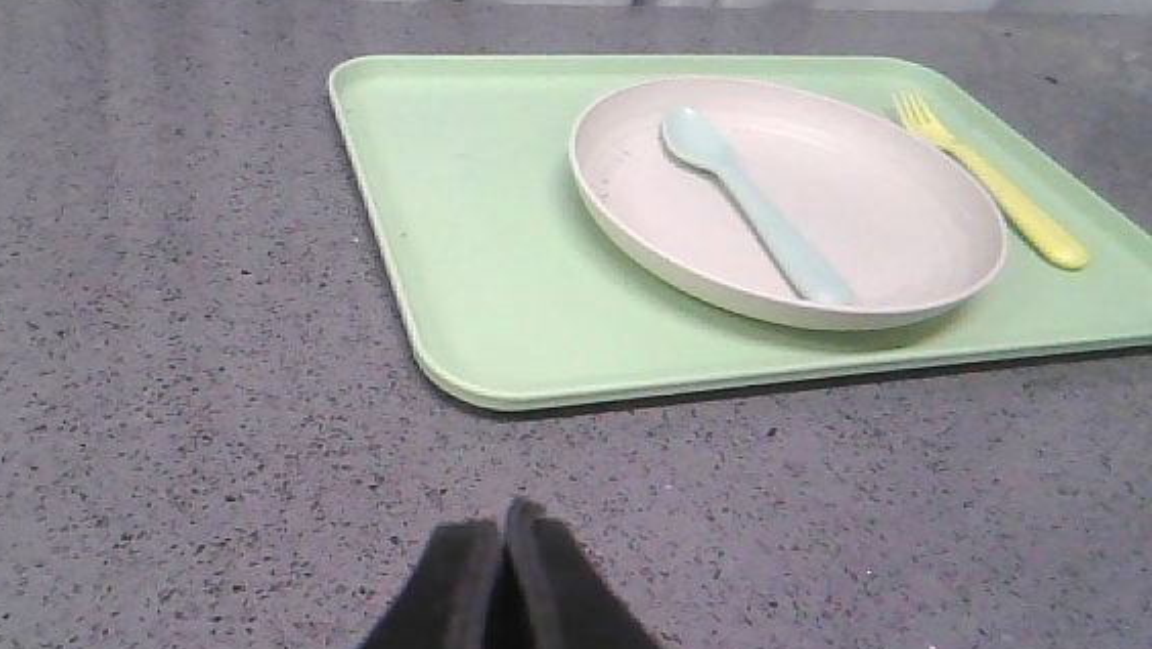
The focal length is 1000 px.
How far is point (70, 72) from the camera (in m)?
0.50
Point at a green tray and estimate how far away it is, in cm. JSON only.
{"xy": [526, 312], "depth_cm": 40.2}
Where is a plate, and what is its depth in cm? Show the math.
Pixel: (903, 224)
Edges: (572, 152), (1002, 259)
Apparent size = sqrt((1002 - 572)^2 + (259 - 152)^2) = 443 px
Physical size: about 19.1 cm
Depth = focal length * physical size / apparent size = 1000 * 19.1 / 443 = 43.1 cm
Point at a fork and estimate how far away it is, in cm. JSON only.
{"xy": [1044, 234], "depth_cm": 48.7}
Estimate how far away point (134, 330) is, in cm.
36.7
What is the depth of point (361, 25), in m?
0.59
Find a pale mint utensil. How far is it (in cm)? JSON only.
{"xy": [690, 138], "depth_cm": 50.4}
